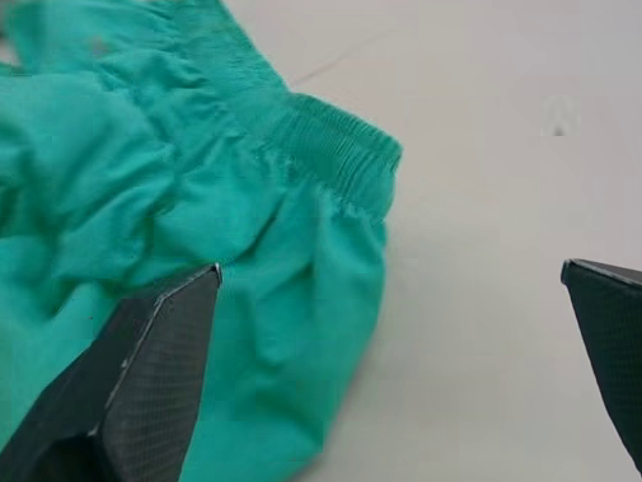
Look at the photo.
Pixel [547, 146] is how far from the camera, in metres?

Somewhere near 0.213 metres.

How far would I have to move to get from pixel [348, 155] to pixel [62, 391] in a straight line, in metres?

About 0.116 metres apart.

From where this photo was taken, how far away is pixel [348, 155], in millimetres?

It's about 161 millimetres away.

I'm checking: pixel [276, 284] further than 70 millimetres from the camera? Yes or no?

yes

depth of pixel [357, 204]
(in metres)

Approximately 0.153 metres.

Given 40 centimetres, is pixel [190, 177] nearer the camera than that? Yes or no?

yes

